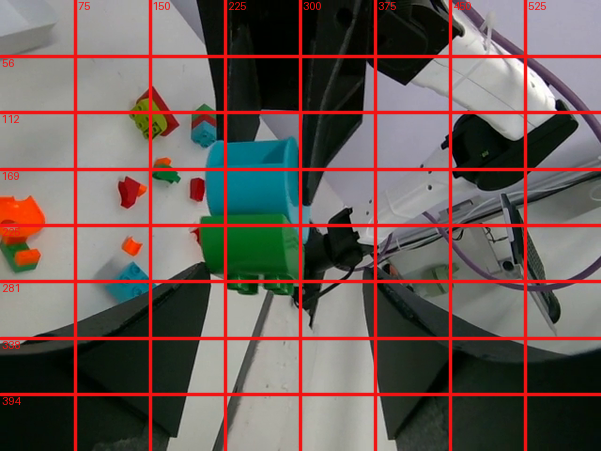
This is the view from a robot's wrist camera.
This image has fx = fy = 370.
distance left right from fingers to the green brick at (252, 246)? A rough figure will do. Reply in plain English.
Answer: From here, 11 mm left.
